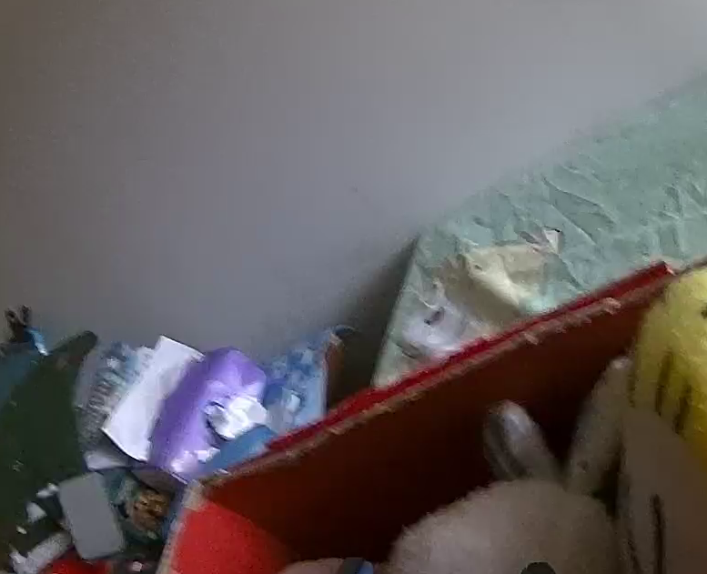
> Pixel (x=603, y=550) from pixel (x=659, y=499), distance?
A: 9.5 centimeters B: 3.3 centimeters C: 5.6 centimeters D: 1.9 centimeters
B: 3.3 centimeters
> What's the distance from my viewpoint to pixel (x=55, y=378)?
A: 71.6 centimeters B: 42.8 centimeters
A: 71.6 centimeters
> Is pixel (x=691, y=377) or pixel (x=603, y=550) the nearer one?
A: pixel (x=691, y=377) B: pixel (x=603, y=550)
A: pixel (x=691, y=377)
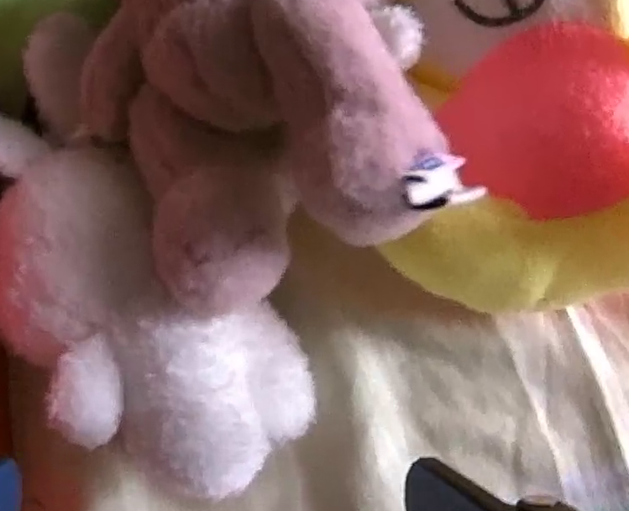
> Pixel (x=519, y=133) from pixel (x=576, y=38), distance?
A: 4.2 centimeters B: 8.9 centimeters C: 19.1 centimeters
A: 4.2 centimeters
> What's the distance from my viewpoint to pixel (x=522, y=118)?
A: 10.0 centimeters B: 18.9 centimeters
B: 18.9 centimeters
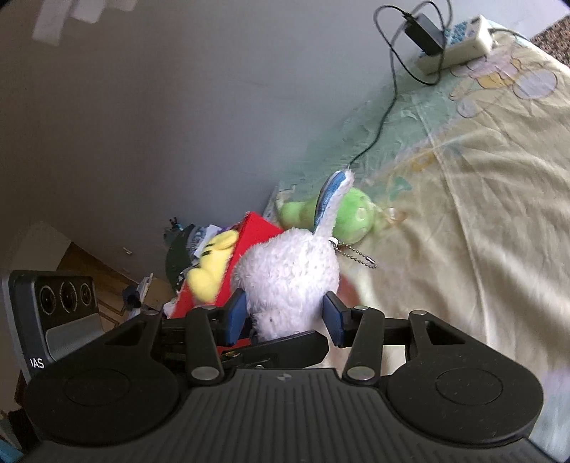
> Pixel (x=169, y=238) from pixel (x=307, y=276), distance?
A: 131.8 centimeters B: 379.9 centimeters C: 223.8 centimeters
A: 131.8 centimeters
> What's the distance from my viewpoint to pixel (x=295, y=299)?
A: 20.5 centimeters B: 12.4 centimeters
B: 12.4 centimeters
